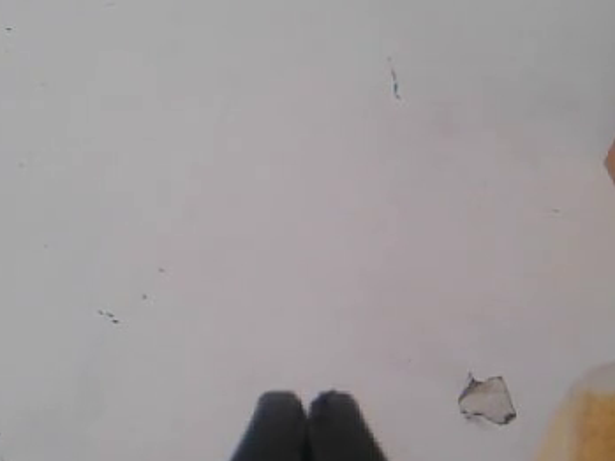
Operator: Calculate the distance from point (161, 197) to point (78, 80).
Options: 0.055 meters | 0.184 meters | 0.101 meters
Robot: 0.101 meters
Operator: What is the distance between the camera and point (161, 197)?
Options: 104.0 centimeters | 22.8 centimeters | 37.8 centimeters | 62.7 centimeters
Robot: 37.8 centimeters
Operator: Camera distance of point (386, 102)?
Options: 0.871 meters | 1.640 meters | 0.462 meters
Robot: 0.462 meters
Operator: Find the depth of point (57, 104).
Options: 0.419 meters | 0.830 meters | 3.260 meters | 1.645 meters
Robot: 0.419 meters
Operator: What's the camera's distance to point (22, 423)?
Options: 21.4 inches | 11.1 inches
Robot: 11.1 inches
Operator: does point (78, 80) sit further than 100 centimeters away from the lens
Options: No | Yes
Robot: No
